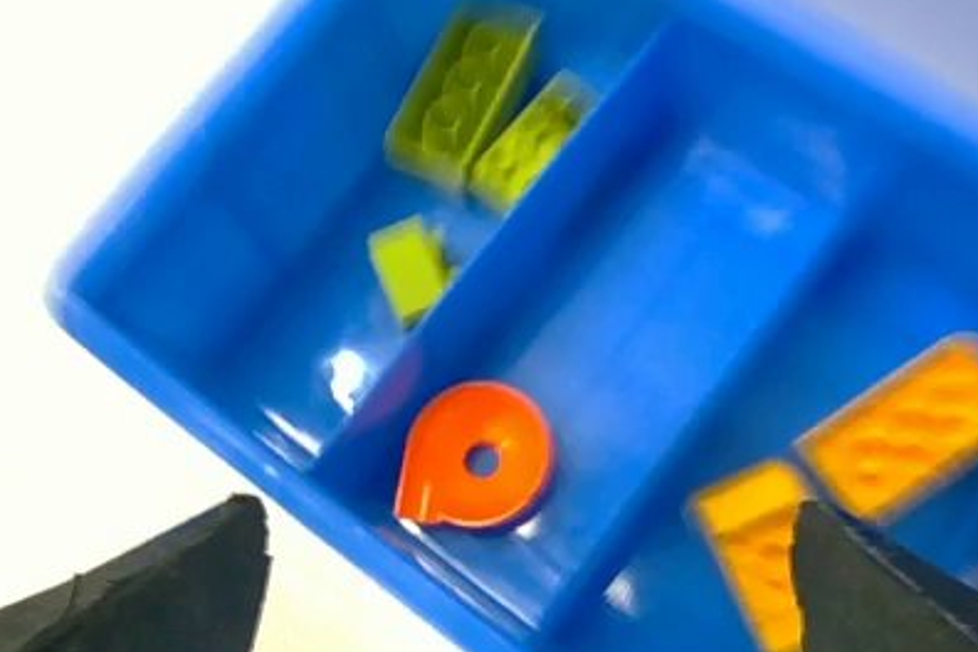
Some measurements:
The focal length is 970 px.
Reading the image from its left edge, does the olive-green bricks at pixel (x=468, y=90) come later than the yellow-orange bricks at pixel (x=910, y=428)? no
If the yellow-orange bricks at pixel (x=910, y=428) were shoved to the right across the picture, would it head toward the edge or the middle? the edge
